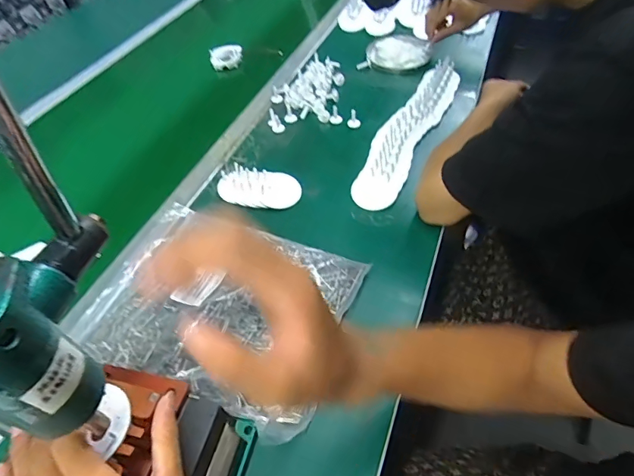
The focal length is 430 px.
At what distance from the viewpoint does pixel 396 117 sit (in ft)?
2.12

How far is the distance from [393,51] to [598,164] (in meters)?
0.53

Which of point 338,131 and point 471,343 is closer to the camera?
point 471,343

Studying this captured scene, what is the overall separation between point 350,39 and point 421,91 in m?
0.29

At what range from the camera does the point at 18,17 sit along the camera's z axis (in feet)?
7.11

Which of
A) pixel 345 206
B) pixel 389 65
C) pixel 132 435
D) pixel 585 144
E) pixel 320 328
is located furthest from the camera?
pixel 389 65

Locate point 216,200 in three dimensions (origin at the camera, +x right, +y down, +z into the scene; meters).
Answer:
(-0.139, -0.053, 0.599)

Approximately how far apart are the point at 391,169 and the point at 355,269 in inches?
7.05

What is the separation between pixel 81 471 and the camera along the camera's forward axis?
11.13 inches

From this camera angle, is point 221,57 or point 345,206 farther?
point 221,57

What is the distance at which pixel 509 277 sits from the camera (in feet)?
2.16

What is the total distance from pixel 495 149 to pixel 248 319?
34.0 centimetres

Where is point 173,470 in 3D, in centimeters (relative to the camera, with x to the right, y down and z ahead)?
(-9.7, 15.8, 31.1)

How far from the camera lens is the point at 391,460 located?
55.8 centimetres

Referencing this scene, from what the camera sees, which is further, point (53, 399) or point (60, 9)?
point (60, 9)

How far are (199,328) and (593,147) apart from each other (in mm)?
388

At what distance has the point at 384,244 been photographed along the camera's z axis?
0.54 meters

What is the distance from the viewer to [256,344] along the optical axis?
0.711 feet

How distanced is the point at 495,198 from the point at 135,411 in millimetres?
405

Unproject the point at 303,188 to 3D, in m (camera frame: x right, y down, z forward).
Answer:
(-0.018, -0.071, 0.602)

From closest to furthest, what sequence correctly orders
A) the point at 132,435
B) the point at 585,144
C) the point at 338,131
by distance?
the point at 132,435 → the point at 585,144 → the point at 338,131

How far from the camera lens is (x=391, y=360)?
0.973 ft

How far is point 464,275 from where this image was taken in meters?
0.71
